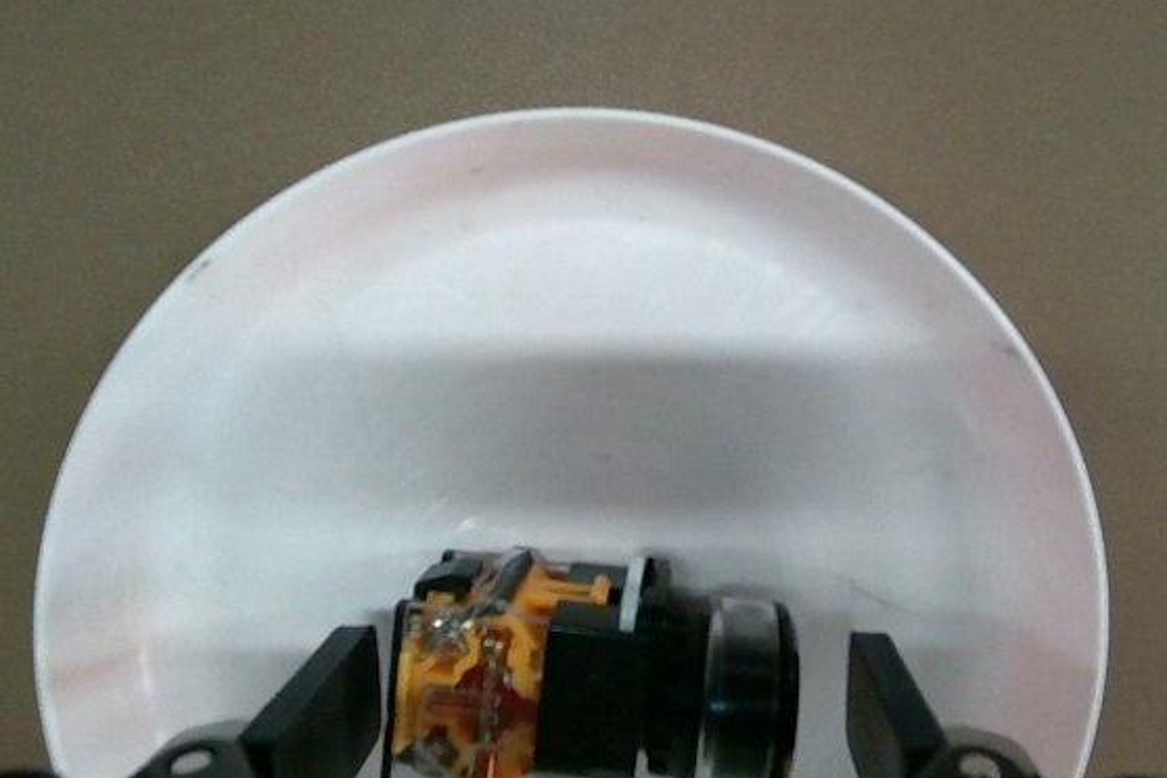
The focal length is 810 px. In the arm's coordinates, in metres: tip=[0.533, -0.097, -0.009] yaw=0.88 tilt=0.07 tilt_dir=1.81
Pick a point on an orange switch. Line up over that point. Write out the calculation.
Orange switch: at (588, 693)
Where the gripper would land: (621, 653)
Offset right in the image ≈ -0.004 m
Offset up in the image ≈ 0.008 m (as if seen from straight overhead; perspective puts the point's pixel below the landing spot)
Image right, in the arm's axes = (cos(yaw), sin(yaw)) = (cos(0.88), sin(0.88)) = (0.637, 0.771)
Image up, in the arm's axes = (-sin(yaw), cos(yaw)) = (-0.771, 0.637)
Move = offset right × image right + offset up × image up = -0.004 × (0.637, 0.771) + 0.008 × (-0.771, 0.637) = (-0.009, 0.002) m
Target = tip + move = (0.533, -0.097) + (-0.009, 0.002) = (0.524, -0.095) m
Distance to move = √((-0.009)² + 0.002²) = 0.009 m
Lined up to begin with (within 0.02 m)? 0.009 < 0.02, so yes
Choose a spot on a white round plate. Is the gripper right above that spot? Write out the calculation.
White round plate: at (567, 379)
Where the gripper would land: (621, 653)
Offset right in the image ≈ -0.009 m
Offset up in the image ≈ 0.056 m
Image right, in the arm's axes = (cos(yaw), sin(yaw)) = (cos(0.88), sin(0.88)) = (0.637, 0.771)
Image up, in the arm's axes = (-sin(yaw), cos(yaw)) = (-0.771, 0.637)
Move = offset right × image right + offset up × image up = -0.009 × (0.637, 0.771) + 0.056 × (-0.771, 0.637) = (-0.049, 0.029) m
Target = tip + move = (0.533, -0.097) + (-0.049, 0.029) = (0.484, -0.068) m
Distance to move = √((-0.049)² + 0.029²) = 0.057 m
Lined up (within 0.02 m)? 0.057 ≥ 0.02, so no
